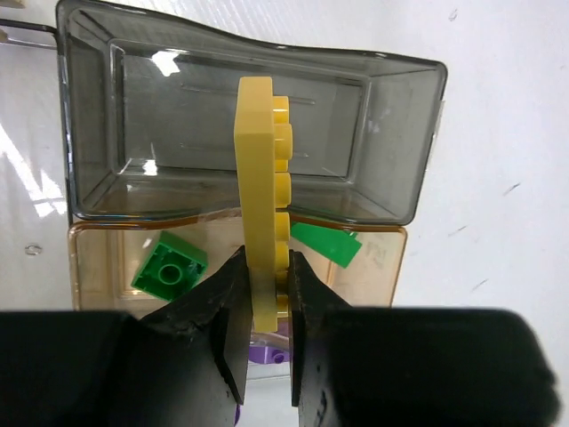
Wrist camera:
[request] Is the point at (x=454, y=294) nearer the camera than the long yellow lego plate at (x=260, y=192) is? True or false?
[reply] False
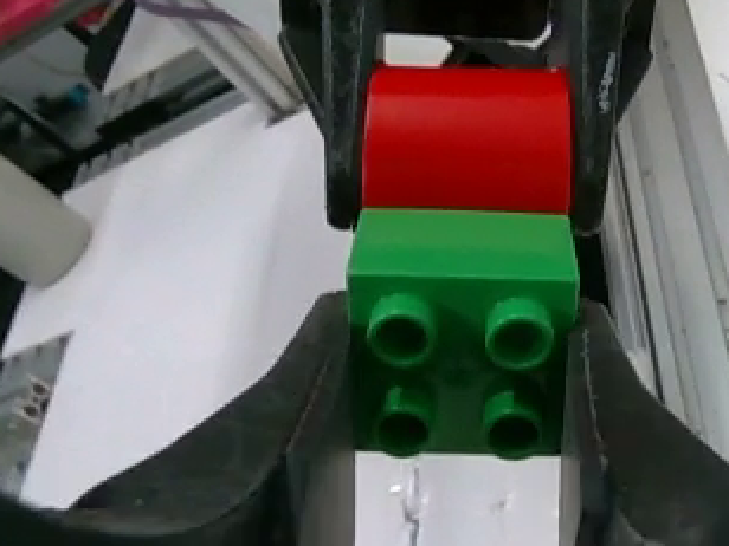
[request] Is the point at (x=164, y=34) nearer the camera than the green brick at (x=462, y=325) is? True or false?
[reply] False
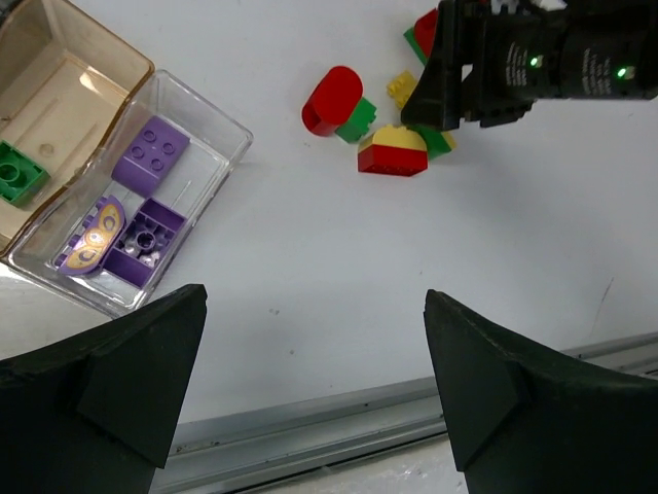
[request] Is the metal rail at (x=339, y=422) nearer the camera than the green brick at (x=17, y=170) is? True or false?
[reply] False
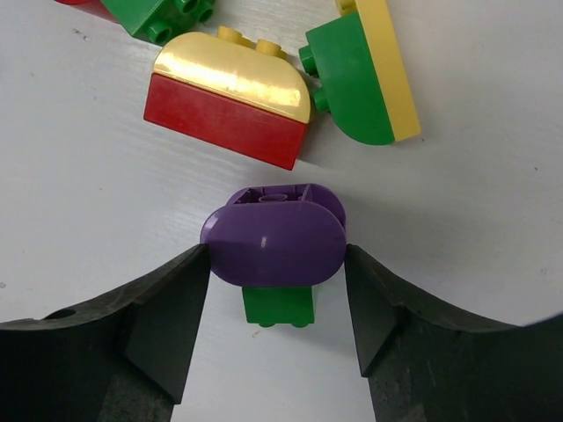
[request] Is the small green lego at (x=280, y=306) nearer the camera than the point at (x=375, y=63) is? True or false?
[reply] False
